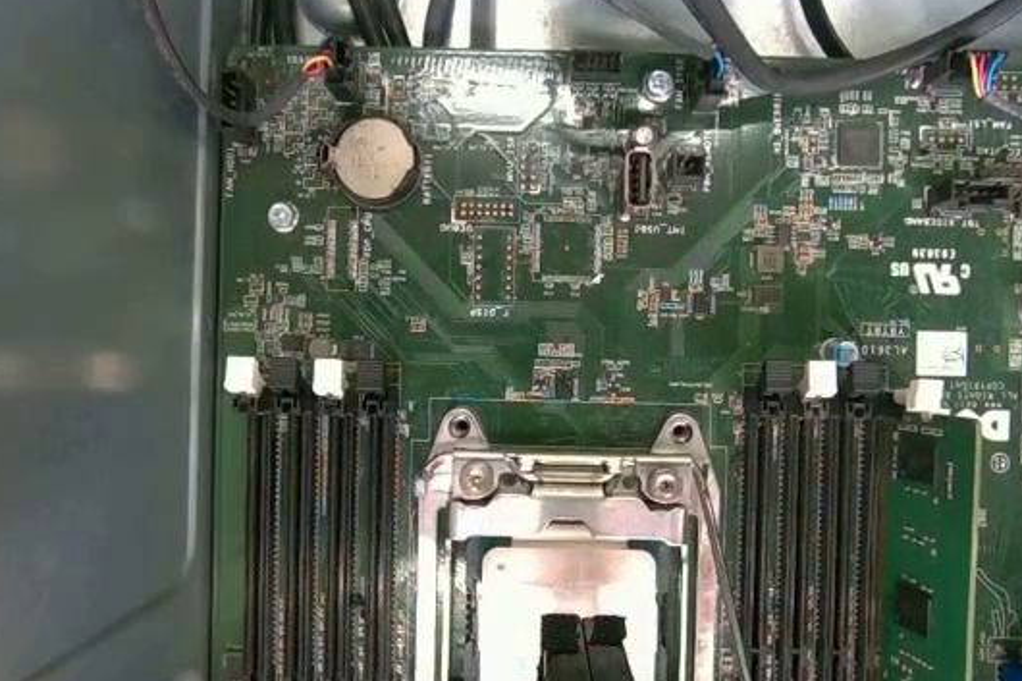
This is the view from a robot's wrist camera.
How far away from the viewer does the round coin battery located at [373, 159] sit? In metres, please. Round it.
0.19 metres
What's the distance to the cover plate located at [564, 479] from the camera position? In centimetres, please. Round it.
19 centimetres
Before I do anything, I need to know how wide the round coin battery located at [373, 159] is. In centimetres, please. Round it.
2 centimetres
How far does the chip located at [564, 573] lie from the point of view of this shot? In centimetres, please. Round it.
19 centimetres
